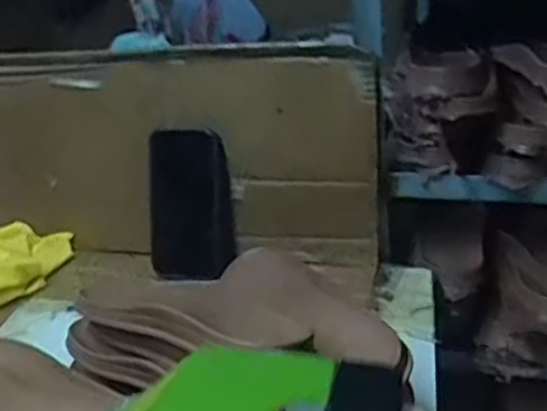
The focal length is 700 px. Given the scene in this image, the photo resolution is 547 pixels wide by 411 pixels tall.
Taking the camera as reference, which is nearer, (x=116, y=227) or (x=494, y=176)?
(x=494, y=176)

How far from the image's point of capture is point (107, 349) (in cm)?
58.2

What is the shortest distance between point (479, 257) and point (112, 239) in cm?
46.2

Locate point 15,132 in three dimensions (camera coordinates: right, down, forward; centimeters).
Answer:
(-31.5, -8.9, 85.3)

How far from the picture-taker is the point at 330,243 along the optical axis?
31.26 inches

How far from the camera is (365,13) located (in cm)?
81.7

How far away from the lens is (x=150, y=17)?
59.30 inches

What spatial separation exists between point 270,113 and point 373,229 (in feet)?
0.566

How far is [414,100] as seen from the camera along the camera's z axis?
2.486ft

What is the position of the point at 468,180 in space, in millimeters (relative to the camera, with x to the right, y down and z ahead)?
(207, -26, 752)

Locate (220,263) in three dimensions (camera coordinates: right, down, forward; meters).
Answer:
(-0.060, 0.066, 0.803)

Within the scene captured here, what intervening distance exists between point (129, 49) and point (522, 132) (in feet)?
1.411

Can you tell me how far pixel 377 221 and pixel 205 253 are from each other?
198 millimetres

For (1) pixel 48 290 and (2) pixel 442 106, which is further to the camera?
(1) pixel 48 290

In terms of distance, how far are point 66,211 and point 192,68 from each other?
10.42 inches

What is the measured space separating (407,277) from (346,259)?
0.234 feet

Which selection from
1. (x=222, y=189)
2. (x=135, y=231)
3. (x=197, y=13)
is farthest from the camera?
(x=197, y=13)

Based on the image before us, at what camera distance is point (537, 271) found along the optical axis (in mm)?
737

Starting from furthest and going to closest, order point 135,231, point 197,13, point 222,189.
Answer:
1. point 197,13
2. point 135,231
3. point 222,189

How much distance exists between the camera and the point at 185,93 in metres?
0.812

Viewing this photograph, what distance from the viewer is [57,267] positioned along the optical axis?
857 millimetres

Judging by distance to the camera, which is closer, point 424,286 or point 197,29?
point 424,286

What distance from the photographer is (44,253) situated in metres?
0.856
